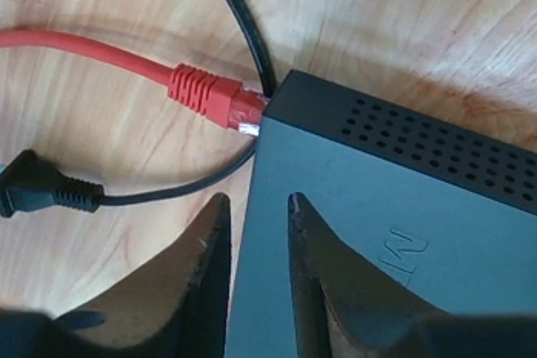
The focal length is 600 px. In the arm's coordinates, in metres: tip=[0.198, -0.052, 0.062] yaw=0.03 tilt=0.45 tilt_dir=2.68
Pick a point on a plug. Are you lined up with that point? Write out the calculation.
Plug: pixel (30, 185)
Spot straight below the gripper: (294, 144)
Offset right in the picture ≈ -0.119 m
Offset up in the picture ≈ -0.065 m
Picture right, in the arm's axes = (cos(yaw), sin(yaw)) = (cos(0.03), sin(0.03)) = (1.000, 0.030)
Picture up, in the arm's axes = (-sin(yaw), cos(yaw)) = (-0.030, 1.000)
Move = offset right × picture right + offset up × picture up = -0.119 × (1.000, 0.030) + (-0.065) × (-0.030, 1.000) = (-0.117, -0.069) m
Target = tip + move = (0.198, -0.052) + (-0.117, -0.069) = (0.081, -0.121) m
Length of the move = √((-0.117)² + (-0.069)²) = 0.136 m
Lined up (within 0.02 m)? 0.136 ≥ 0.02, so no
